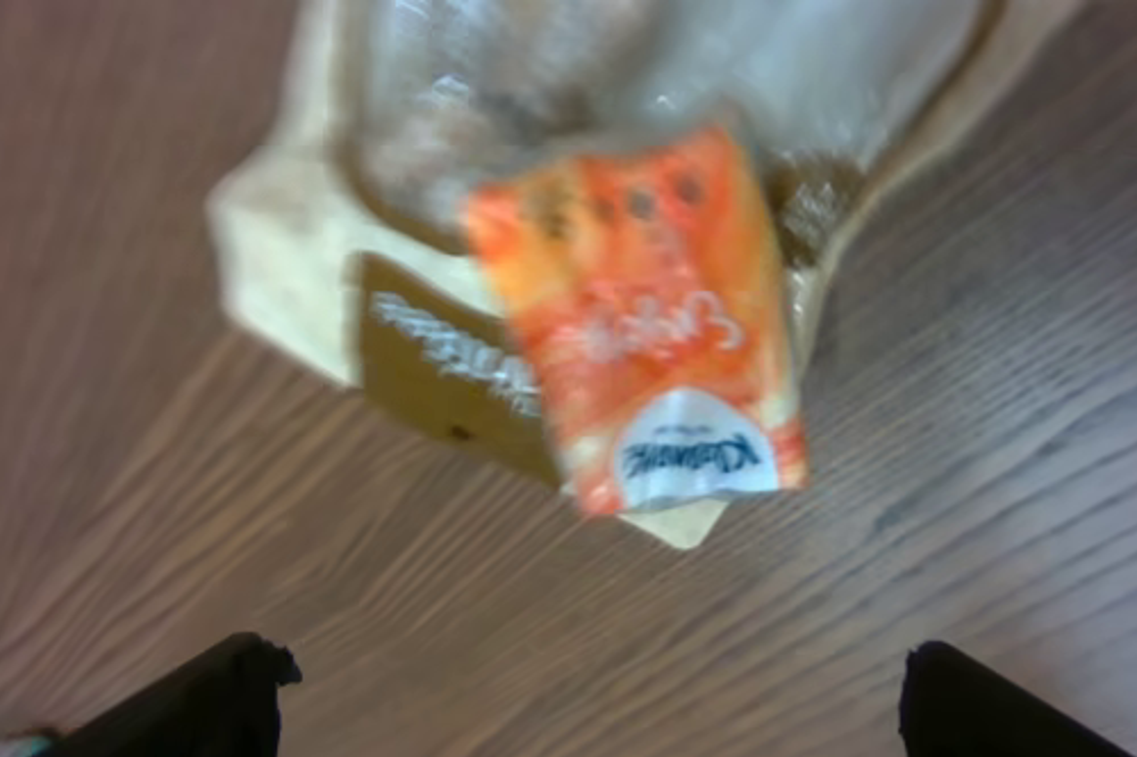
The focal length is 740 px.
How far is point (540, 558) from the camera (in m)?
0.240
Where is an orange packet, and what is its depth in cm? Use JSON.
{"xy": [626, 251], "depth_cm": 13.2}
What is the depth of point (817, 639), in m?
0.232
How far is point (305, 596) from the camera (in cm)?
27.4
